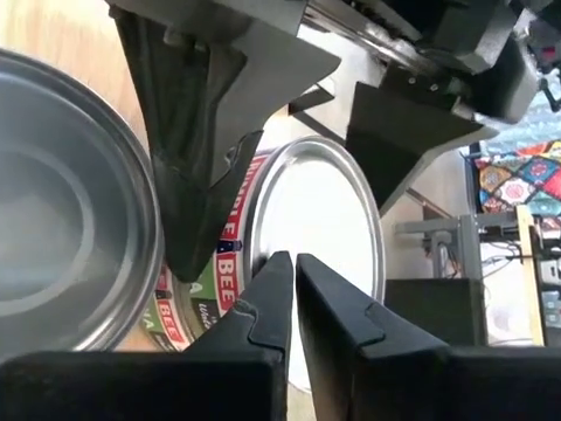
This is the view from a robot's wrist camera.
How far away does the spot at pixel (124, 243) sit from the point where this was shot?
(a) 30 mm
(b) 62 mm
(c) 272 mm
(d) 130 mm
d
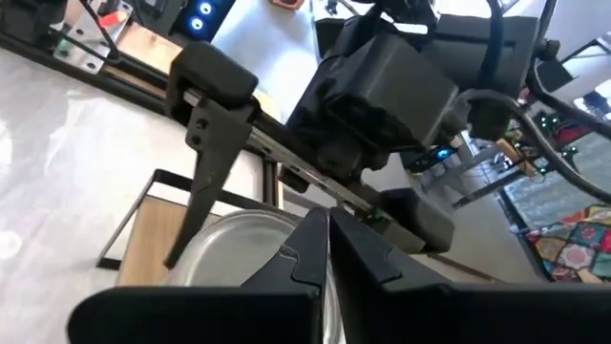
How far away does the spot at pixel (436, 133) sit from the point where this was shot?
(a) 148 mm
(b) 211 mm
a
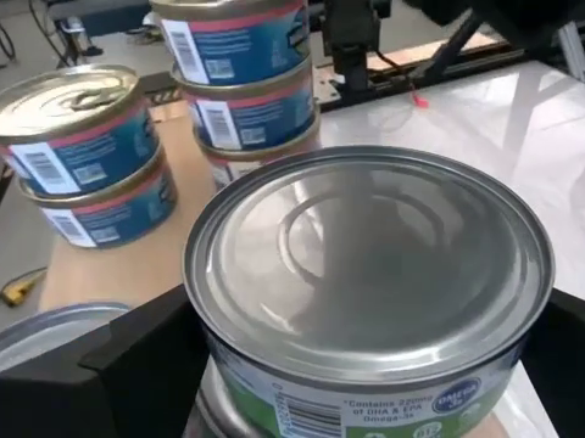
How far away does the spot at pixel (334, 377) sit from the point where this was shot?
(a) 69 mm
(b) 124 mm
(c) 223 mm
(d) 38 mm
a
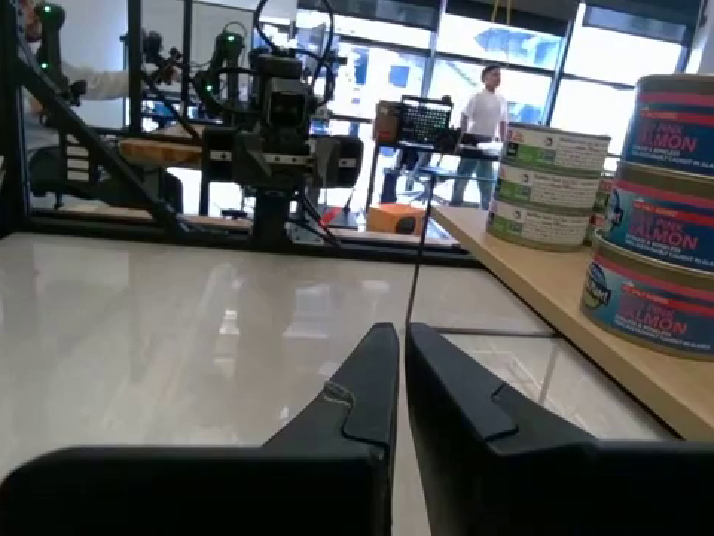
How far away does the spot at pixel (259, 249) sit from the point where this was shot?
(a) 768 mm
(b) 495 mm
a
